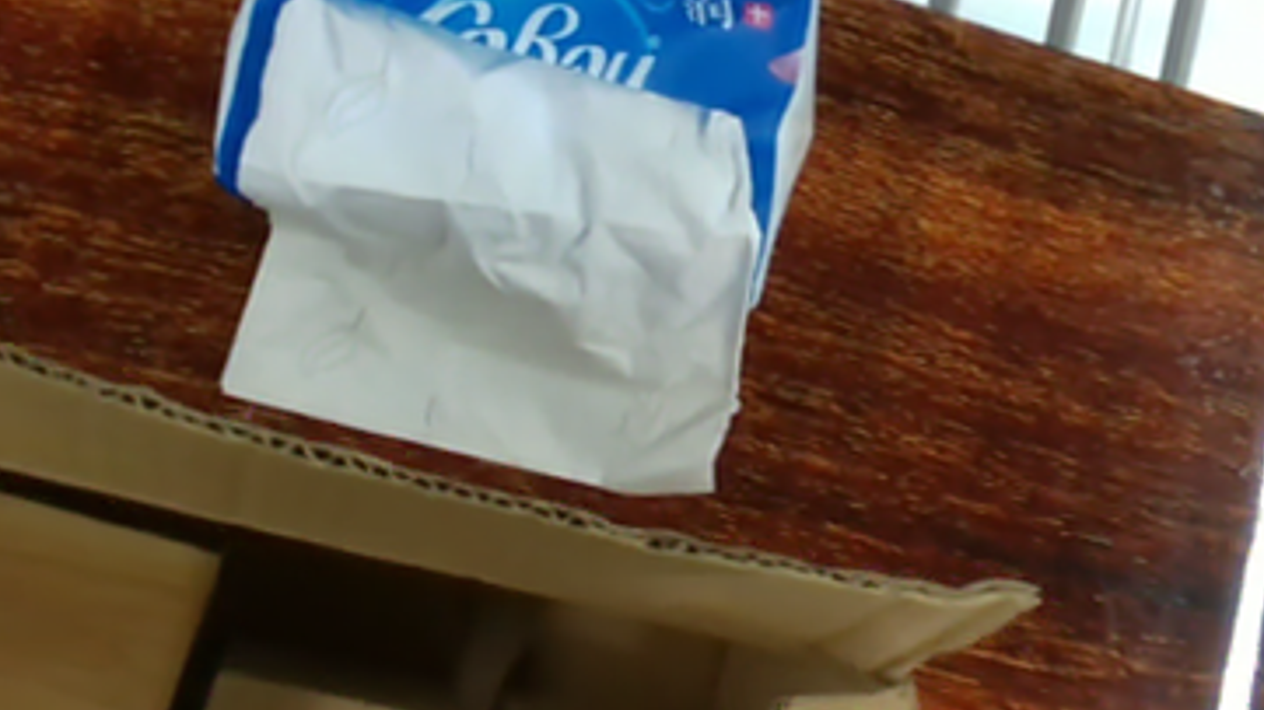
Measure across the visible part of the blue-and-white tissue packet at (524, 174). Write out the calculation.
Real span ≈ 14.1 cm
Edges: (224, 91), (770, 243)
Apparent span = √((770 − 224)² + (243 − 91)²) = 567 px
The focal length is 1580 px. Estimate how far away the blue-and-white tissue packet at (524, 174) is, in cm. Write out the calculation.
Distance from the camera = focal length × real span / apparent span = 1580 × 14.1 / 567 = 39.3 cm
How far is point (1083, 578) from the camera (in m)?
0.492
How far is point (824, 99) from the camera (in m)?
0.473
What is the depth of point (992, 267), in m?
0.486
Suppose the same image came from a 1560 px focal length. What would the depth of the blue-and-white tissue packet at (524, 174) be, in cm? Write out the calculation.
Distance from the camera = focal length × real span / apparent span = 1560 × 14.1 / 567 = 38.8 cm
